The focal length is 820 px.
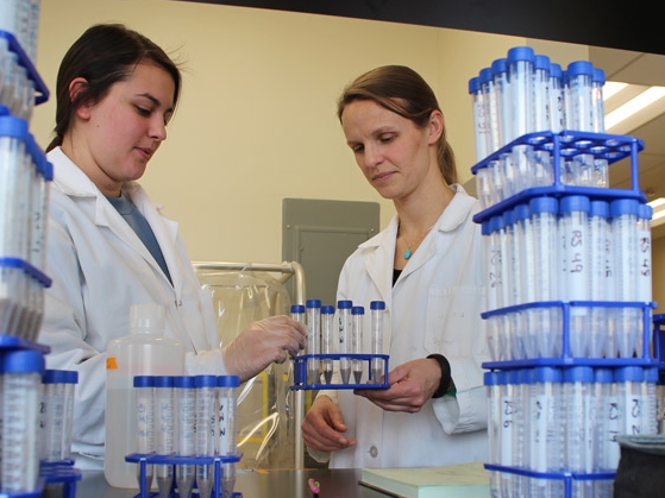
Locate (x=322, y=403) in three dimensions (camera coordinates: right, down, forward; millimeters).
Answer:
(-23, 382, 2020)

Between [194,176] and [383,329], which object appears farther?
[194,176]

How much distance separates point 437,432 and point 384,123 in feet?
2.52

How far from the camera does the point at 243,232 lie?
4569 millimetres

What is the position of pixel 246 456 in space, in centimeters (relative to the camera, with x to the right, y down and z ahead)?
(-33, 81, 319)

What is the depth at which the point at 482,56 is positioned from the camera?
3.81 meters

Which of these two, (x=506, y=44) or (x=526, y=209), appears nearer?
(x=526, y=209)

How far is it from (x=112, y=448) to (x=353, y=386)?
456 mm

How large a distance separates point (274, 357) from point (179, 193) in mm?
3221

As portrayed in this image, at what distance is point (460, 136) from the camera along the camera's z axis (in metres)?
4.02

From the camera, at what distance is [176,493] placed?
100cm

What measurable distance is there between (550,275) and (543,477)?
0.62 feet

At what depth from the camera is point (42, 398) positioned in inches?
30.2

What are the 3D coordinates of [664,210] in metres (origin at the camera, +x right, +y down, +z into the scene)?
(3.29, -0.38, 7.96)

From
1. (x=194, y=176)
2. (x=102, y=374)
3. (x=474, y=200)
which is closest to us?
(x=102, y=374)

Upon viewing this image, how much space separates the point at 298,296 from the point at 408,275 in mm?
1111

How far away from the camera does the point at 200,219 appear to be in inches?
179

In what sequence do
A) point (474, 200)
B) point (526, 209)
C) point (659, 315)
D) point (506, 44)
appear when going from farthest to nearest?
point (506, 44)
point (474, 200)
point (659, 315)
point (526, 209)

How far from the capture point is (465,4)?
3.70ft

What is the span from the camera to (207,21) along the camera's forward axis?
4789 millimetres

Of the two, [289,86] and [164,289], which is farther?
[289,86]

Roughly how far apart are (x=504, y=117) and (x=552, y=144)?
0.29 feet

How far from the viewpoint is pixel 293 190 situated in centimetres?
465
